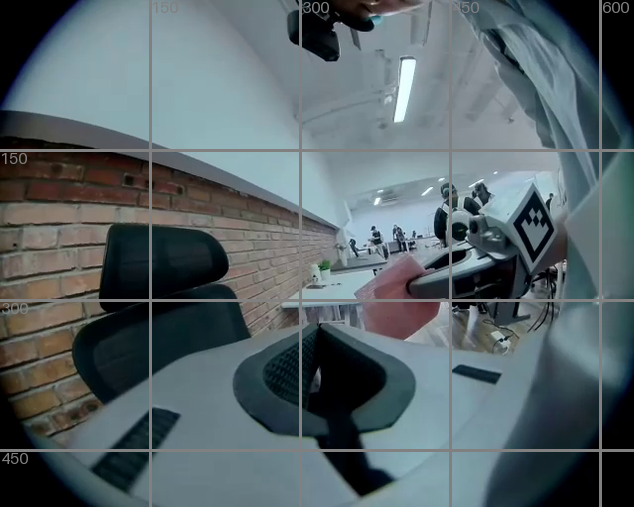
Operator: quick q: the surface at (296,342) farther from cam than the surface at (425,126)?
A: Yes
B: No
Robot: B
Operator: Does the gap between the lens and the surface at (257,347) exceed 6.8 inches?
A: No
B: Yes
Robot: A
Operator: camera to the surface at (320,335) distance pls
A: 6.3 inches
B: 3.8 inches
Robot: B
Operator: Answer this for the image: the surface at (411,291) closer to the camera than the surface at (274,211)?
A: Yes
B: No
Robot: A
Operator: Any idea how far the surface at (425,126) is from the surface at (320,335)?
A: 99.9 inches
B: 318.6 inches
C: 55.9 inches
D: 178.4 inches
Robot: D
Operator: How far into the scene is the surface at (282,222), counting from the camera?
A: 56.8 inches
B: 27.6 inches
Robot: A
